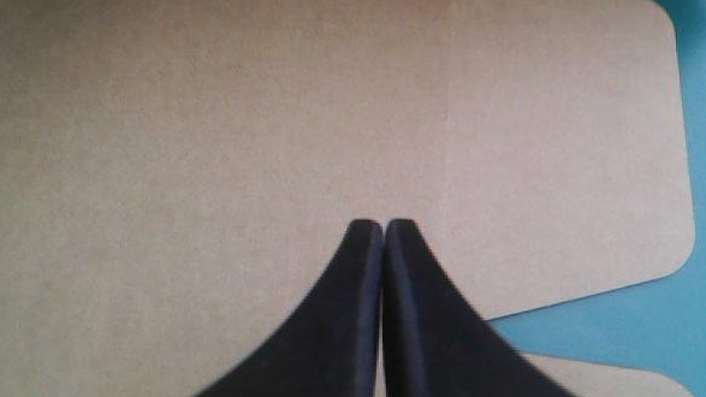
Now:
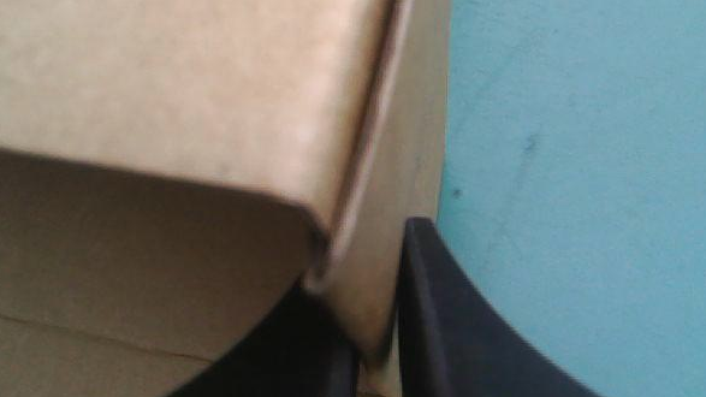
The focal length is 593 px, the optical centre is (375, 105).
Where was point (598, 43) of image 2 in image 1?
out of view
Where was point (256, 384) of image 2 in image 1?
on the gripper
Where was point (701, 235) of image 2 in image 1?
out of view
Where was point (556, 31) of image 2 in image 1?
out of view
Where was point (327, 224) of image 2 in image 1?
moved
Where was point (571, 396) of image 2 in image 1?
on the gripper
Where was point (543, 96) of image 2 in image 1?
out of view
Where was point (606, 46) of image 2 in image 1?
out of view
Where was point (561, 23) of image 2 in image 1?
out of view
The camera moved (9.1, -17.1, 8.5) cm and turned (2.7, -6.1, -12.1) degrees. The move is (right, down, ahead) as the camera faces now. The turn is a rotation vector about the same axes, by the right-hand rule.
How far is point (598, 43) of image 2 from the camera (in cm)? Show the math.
In image 1: out of view, so can't triangulate
Estimated depth ≈ 26.4 cm
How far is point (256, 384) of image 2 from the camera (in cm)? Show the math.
In image 1: it moves with the camera, so can't triangulate
Estimated depth ≈ 6.5 cm
